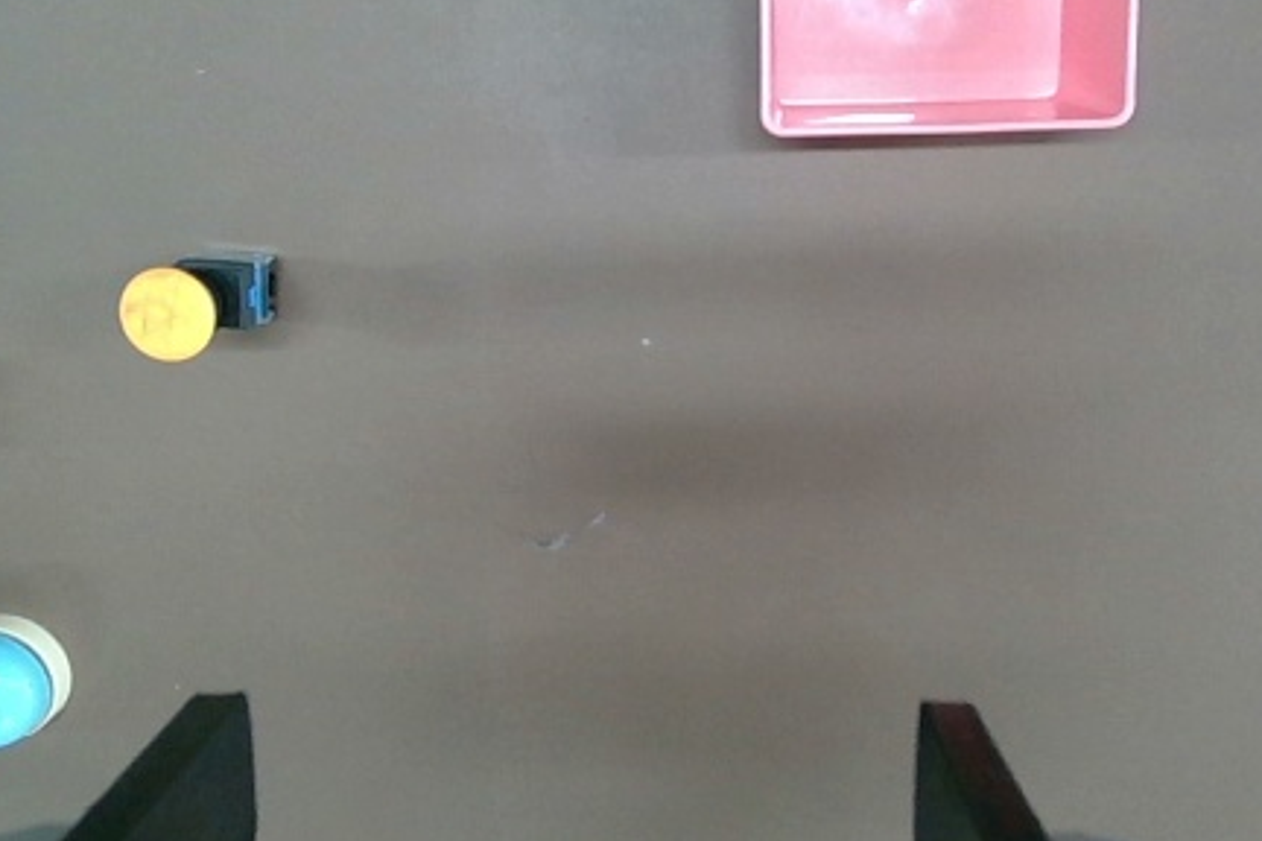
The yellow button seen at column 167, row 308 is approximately 4.0 centimeters in width.
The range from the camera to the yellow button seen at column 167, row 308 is 45.5 centimeters.
